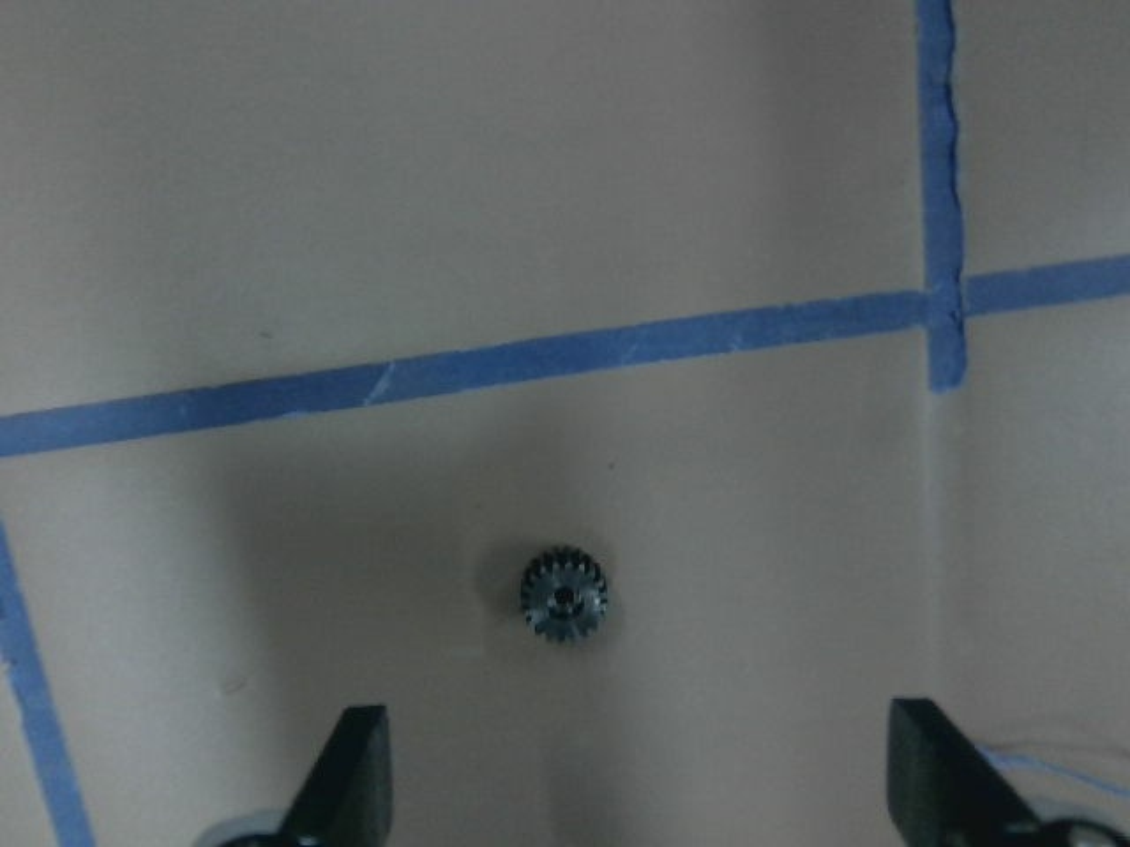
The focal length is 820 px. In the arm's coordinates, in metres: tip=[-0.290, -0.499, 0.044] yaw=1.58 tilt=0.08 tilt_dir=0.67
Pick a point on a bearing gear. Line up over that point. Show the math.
Bearing gear: pixel (562, 581)
Where the gripper would land: (608, 610)
Error right in the image ≈ -0.012 m
Error up in the image ≈ 0.011 m
Image right, in the arm's axes = (cos(yaw), sin(yaw)) = (cos(1.58), sin(1.58)) = (-0.009, 1.000)
Image up, in the arm's axes = (-sin(yaw), cos(yaw)) = (-1.000, -0.009)
Move = error right × image right + error up × image up = -0.012 × (-0.009, 1.000) + 0.011 × (-1.000, -0.009) = (-0.011, -0.012) m
New position = tip + move = (-0.290, -0.499) + (-0.011, -0.012) = (-0.301, -0.511) m
Distance to move = √((-0.011)² + (-0.012)²) = 0.016 m
Already lined up (within 0.02 m)? 0.016 < 0.02, so yes
